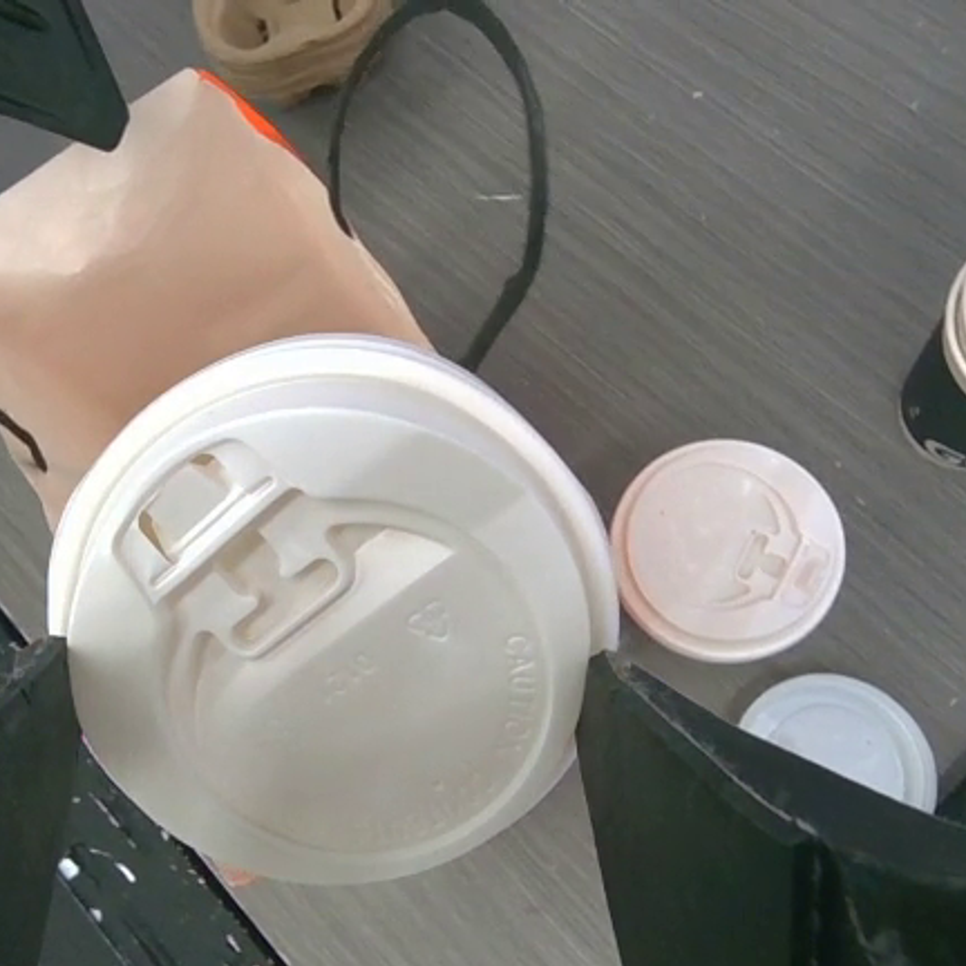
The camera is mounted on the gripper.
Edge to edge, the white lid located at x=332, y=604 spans 8.2cm.
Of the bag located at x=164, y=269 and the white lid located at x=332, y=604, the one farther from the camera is the bag.
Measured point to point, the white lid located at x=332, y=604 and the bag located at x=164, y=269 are 18.3cm apart.
